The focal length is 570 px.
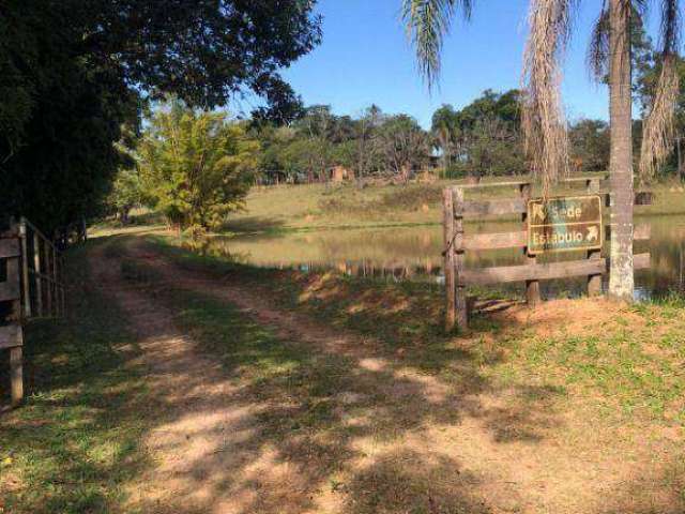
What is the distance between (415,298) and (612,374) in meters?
4.79

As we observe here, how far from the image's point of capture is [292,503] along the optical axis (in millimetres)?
3627

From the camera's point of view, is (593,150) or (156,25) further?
(593,150)

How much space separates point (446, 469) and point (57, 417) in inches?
141

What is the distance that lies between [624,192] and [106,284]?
13049 millimetres

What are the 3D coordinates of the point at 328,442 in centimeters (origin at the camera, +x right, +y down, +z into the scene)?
(-11, 147, 453)

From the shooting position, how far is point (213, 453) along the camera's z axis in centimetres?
442

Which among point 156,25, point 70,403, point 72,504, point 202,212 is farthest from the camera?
point 202,212

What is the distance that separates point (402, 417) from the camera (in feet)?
16.6

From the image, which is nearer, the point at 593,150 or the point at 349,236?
the point at 349,236

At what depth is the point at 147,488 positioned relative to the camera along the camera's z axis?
154 inches

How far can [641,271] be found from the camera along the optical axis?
1697 cm

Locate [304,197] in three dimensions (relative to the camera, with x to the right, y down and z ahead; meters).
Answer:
(-4.36, -6.81, 65.50)

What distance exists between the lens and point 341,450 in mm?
4387

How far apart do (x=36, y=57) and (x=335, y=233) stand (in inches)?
1386

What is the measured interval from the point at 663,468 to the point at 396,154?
236 feet

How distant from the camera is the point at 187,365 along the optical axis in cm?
705

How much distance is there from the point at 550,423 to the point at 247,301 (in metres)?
8.26

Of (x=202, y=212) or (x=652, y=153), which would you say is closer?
(x=652, y=153)

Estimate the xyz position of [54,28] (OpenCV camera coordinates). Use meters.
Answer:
(-4.03, -3.19, 7.97)

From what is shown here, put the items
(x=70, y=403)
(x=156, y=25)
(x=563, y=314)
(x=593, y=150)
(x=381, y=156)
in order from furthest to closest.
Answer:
(x=381, y=156) > (x=593, y=150) > (x=156, y=25) > (x=563, y=314) > (x=70, y=403)

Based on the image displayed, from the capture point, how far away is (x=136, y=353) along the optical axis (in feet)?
25.5

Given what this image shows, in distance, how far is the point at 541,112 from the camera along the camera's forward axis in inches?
277
